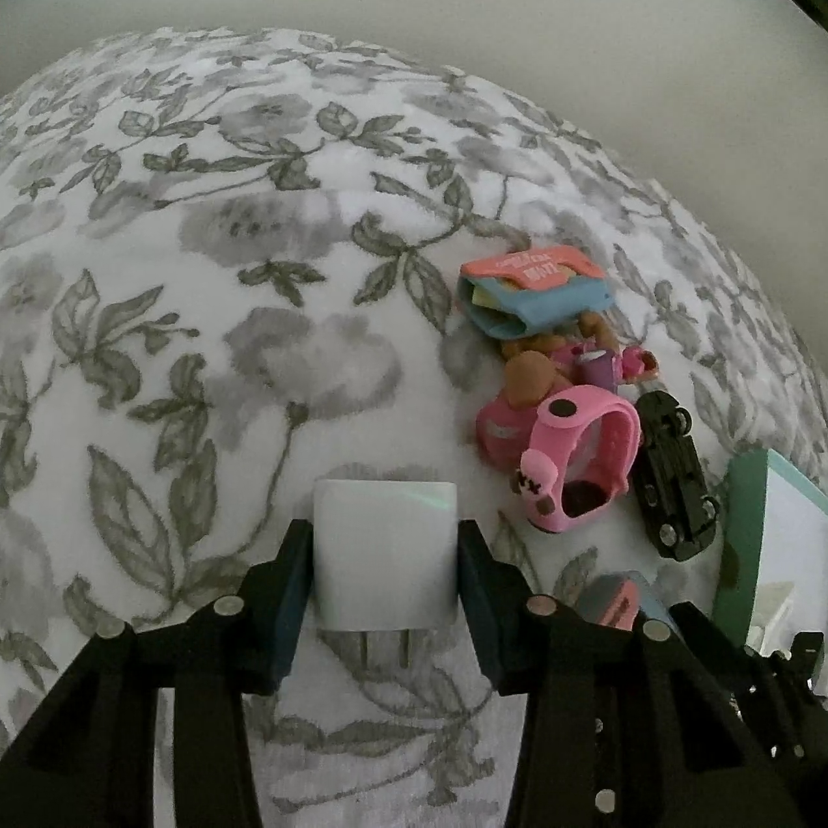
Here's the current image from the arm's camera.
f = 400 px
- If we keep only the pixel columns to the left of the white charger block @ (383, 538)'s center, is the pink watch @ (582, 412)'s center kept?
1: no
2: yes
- 1
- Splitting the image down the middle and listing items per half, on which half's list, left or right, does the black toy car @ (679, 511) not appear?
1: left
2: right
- 1
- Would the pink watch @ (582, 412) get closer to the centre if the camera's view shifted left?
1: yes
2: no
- 2
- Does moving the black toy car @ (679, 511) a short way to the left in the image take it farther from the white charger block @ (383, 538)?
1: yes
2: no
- 2
